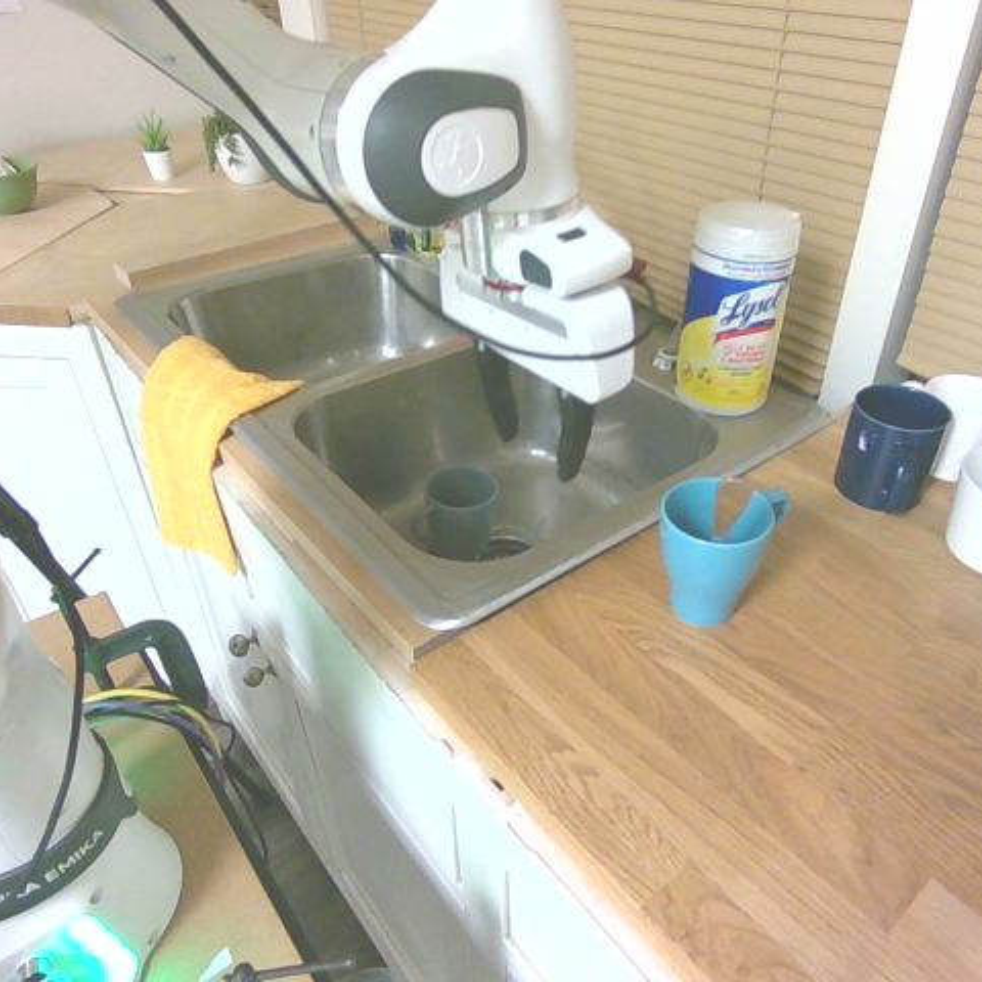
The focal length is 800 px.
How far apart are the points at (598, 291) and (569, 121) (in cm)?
10.8
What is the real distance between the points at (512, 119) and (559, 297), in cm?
11.0
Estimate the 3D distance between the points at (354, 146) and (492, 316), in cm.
20.0
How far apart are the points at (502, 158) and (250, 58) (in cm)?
16.2
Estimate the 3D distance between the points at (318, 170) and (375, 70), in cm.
7.1
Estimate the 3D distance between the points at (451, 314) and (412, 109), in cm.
25.2
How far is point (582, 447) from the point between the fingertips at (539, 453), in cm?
5.9
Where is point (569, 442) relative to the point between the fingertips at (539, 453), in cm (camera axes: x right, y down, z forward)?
2.3, -0.5, -6.3
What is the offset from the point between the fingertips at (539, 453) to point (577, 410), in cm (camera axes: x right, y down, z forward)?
2.8, -2.9, -8.1
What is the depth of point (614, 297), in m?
0.539
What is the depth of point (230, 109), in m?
0.489
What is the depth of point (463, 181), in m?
0.463
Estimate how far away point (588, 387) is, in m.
0.557
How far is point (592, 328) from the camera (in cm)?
53.1
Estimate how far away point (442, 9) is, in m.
0.463
